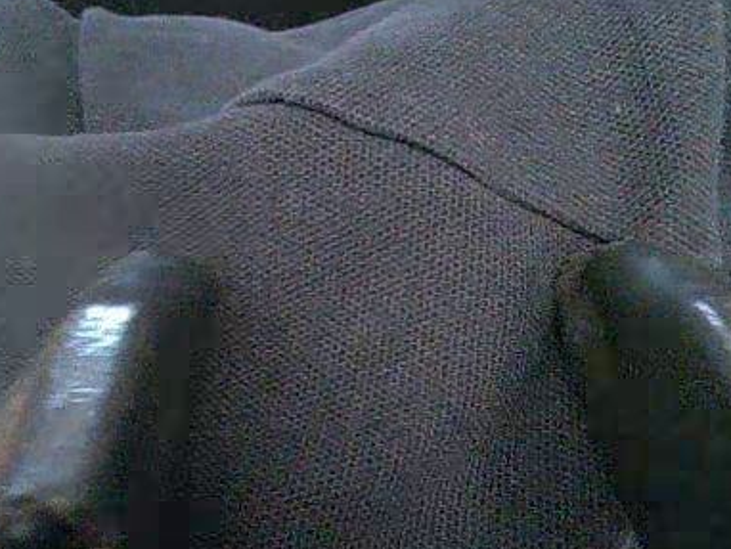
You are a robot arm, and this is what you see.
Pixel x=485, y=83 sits 113 mm from the camera.
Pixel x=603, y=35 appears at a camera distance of 117 mm.
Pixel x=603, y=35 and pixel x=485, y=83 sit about 20 mm from each other.
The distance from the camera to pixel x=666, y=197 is 110 mm.
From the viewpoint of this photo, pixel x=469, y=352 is 101 mm away.
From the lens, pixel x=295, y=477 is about 93 mm away.
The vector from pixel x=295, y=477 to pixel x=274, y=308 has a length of 22 mm.
